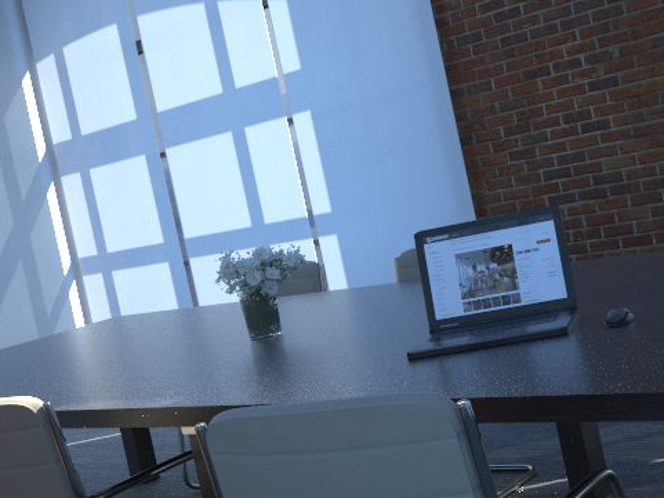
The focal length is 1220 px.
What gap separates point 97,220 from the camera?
8.94 m

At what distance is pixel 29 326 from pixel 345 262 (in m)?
2.87

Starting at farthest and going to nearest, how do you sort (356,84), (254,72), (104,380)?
(254,72), (356,84), (104,380)

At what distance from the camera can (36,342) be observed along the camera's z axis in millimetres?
5683

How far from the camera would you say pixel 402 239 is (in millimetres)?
6949

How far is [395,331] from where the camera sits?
3485 mm

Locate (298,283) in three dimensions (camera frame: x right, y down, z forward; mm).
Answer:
(-151, 157, 5625)

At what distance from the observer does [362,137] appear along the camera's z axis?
276 inches

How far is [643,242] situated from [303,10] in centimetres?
248

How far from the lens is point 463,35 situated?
648cm

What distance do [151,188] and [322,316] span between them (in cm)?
440

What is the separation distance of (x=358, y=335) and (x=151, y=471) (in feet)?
2.43

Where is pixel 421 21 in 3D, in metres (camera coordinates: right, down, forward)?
(0.48, -1.23, 6.56)

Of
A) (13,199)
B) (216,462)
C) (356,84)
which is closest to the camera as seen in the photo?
(216,462)

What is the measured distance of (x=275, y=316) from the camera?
3.99m

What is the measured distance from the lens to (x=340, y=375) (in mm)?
2935

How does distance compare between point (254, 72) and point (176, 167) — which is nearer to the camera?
point (254, 72)

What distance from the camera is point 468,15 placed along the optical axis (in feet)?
21.1

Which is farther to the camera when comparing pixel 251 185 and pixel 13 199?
pixel 13 199

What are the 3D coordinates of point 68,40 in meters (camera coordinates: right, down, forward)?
(-1.89, -1.50, 8.78)

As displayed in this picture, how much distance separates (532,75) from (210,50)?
7.84ft

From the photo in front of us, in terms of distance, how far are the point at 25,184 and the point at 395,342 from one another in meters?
6.32

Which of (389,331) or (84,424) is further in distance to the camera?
(389,331)
